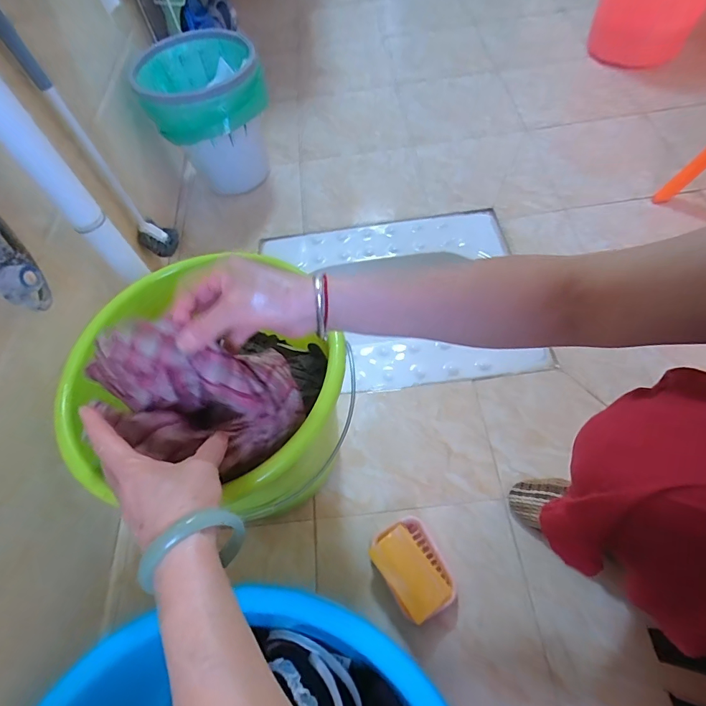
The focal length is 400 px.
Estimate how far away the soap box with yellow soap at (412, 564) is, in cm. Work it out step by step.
Endpoints: (386, 528), (440, 613)
True size ≈ 14.1 cm
Size in the image = √((440 - 386)² + (613 - 528)²) = 101 px
Distance = focal length × true size / size in the image = 400 × 14.1 / 101 = 55.8 cm
